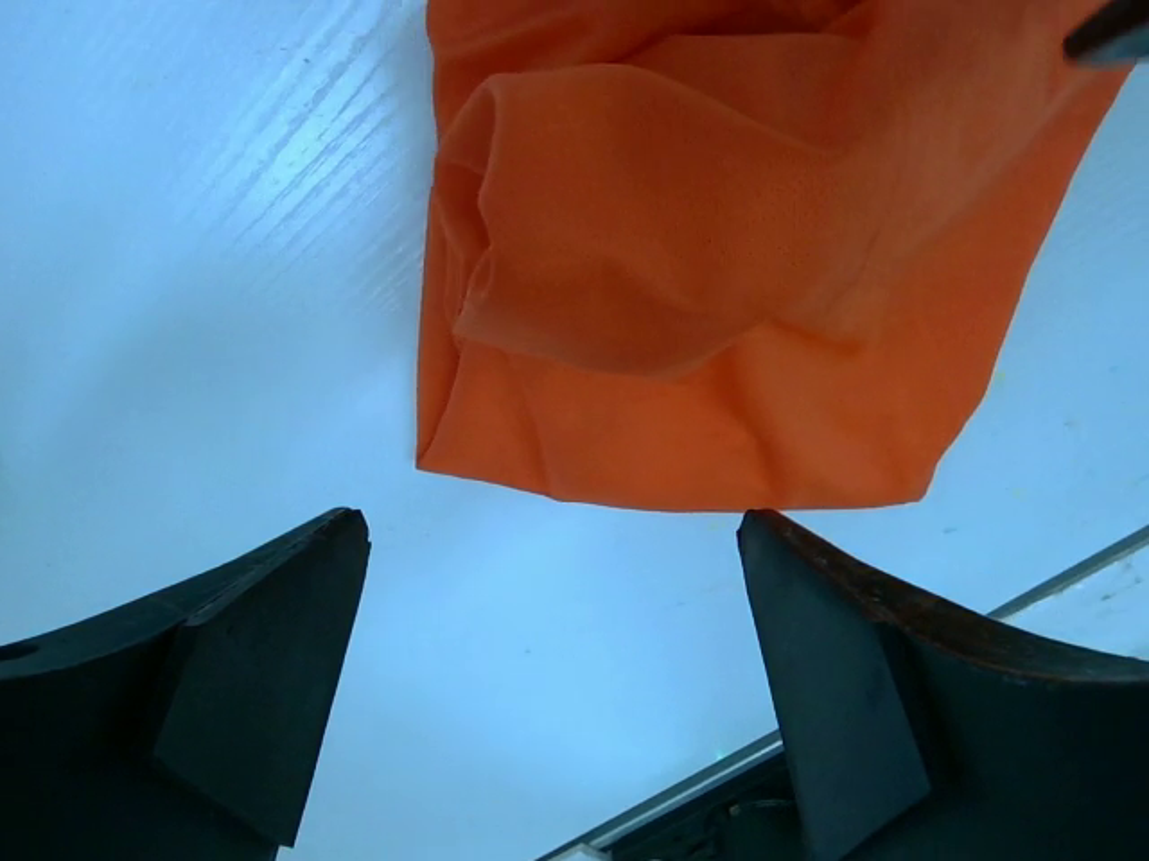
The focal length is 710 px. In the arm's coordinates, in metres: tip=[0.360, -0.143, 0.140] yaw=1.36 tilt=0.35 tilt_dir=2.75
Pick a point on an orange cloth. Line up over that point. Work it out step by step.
Orange cloth: at (736, 234)
Going straight down, the gripper lands at: (542, 353)
Error right in the image: about 0.040 m
Error up in the image: about 0.053 m
Image right, in the arm's axes = (cos(yaw), sin(yaw)) = (cos(1.36), sin(1.36)) = (0.209, 0.978)
Image up, in the arm's axes = (-sin(yaw), cos(yaw)) = (-0.978, 0.209)
Move = error right * image right + error up * image up = 0.040 * (0.209, 0.978) + 0.053 * (-0.978, 0.209) = (-0.043, 0.050) m
New position = tip + move = (0.360, -0.143) + (-0.043, 0.050) = (0.317, -0.093) m
Distance to move = sqrt((-0.043)^2 + 0.050^2) = 0.066 m
Already lined up (within 0.02 m)? 0.066 >= 0.02, so no
